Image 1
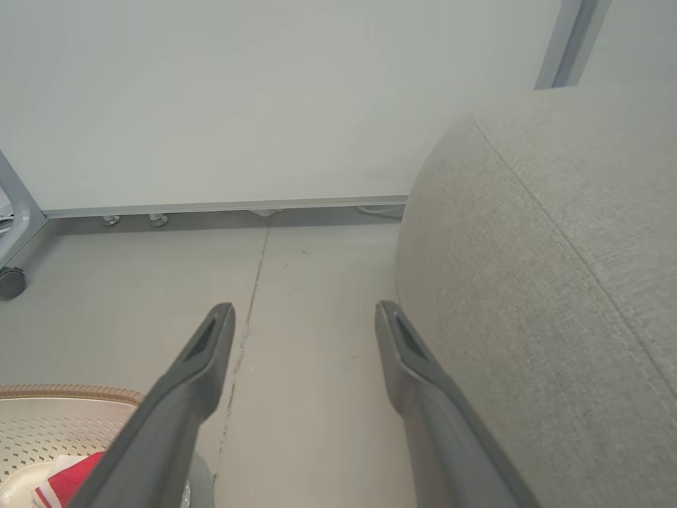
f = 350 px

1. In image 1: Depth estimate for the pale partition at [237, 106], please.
Approx. 534 mm.
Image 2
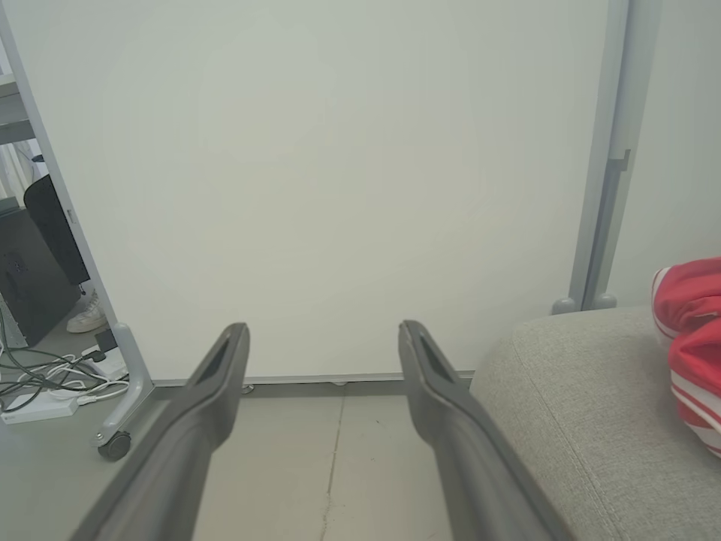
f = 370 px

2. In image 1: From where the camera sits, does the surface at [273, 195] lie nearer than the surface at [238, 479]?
No.
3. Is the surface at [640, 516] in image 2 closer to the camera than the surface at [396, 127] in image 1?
Yes.
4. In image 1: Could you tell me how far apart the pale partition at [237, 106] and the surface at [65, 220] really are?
Approx. 516 mm.
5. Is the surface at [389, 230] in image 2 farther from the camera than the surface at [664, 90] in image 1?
Yes.
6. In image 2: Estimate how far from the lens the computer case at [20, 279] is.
Approx. 1112 mm.
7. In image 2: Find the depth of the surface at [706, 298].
Approx. 270 mm.
